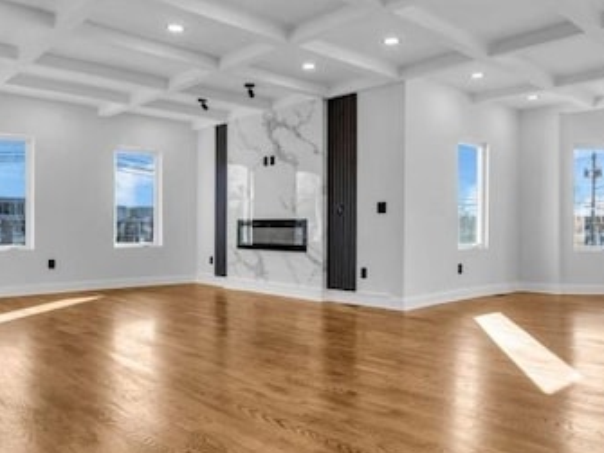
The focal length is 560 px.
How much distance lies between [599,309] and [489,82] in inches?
116

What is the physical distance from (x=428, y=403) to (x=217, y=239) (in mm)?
6321

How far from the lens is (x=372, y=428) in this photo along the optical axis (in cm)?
251

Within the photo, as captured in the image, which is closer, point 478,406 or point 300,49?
point 478,406

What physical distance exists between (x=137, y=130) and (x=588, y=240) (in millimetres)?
6815

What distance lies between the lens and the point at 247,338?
15.2ft

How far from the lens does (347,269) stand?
6.92 metres

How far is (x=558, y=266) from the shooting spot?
308 inches

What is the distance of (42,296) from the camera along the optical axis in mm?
7332

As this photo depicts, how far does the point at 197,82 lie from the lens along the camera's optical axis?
634 centimetres

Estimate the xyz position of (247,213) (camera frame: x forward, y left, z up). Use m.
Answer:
(8.20, 0.78, 0.18)

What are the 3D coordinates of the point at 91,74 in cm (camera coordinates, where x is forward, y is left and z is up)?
(615, 228, 164)

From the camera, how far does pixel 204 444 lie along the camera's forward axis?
231 centimetres

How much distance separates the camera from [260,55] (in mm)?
5349

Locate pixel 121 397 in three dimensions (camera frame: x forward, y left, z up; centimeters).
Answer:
(296, 95, -91)

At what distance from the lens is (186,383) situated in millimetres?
3234

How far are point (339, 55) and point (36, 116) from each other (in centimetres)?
442

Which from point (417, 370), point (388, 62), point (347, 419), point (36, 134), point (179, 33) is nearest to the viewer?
point (347, 419)

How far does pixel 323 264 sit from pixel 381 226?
101 centimetres

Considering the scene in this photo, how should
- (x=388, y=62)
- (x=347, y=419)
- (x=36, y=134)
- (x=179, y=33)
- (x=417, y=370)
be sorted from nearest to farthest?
(x=347, y=419) < (x=417, y=370) < (x=179, y=33) < (x=388, y=62) < (x=36, y=134)

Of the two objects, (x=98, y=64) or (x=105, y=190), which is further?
(x=105, y=190)

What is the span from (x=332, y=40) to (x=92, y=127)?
14.2ft

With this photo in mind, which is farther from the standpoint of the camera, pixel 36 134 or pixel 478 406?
pixel 36 134
